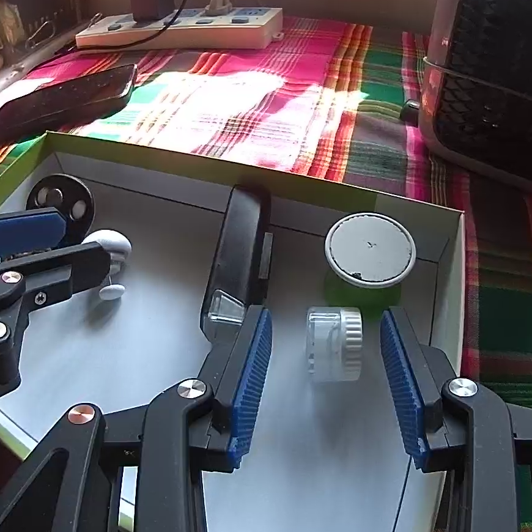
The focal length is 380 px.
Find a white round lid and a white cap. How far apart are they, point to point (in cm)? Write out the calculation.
White round lid: at (371, 251), depth ~ 13.6 cm
White cap: at (333, 331), depth ~ 12.1 cm
Gap across the image ~ 2.9 cm
Depth gap = 13.6 - 12.1 = 1.5 cm
Total distance = sqrt(gap across the image**2 + depth gap**2) = sqrt(2.9**2 + 1.5**2) = 3.3 cm
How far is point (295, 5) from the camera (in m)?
0.45
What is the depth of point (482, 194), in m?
0.21
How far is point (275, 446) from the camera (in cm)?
11.6
